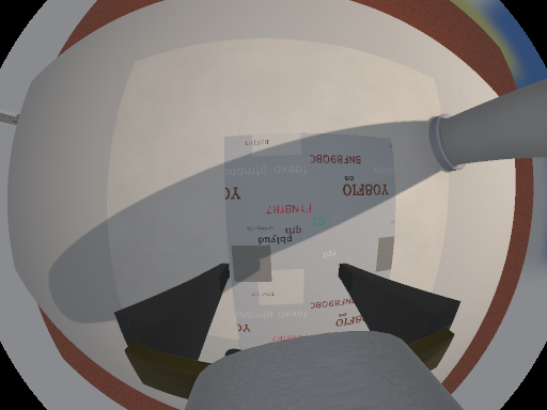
> How much distance separates the camera from pixel (120, 305)?
Approximately 22.4 centimetres
> How far is pixel (102, 81) to pixel (169, 194)?
Approximately 30.8 centimetres
> Taking 35 centimetres as the threshold, is pixel (297, 101) beyond it from the camera? Return a boolean.
False
> 53 centimetres: is pixel (163, 287) farther than that from the camera? Return a boolean.
False
> how far is it pixel (163, 287) to pixel (346, 232)
Approximately 25.4 centimetres
> What distance separates pixel (169, 194) from the camera?
Approximately 21.1 centimetres
> Where along the depth axis is pixel (346, 232), counting from the camera?
Approximately 21.0 centimetres
